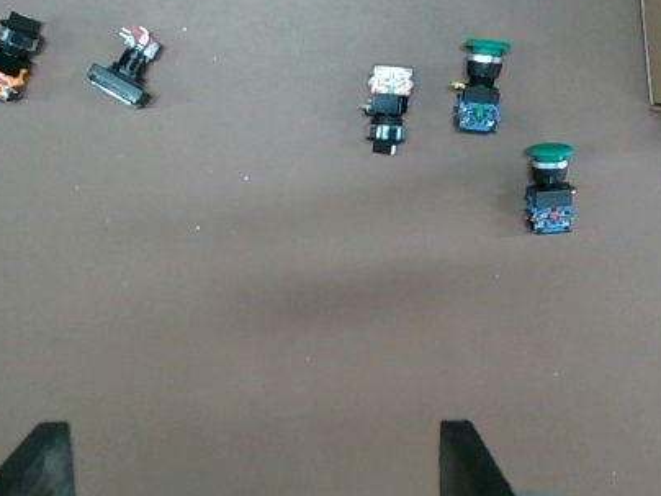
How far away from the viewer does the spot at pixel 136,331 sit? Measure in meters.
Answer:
0.628 m
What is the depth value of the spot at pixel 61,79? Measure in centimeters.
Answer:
56.1 cm
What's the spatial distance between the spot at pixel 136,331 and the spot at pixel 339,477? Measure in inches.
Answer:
10.2 in
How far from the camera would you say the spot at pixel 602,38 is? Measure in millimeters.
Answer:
559 mm
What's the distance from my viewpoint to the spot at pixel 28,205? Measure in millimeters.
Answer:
593 mm
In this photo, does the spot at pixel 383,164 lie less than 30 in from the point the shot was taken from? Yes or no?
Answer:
yes
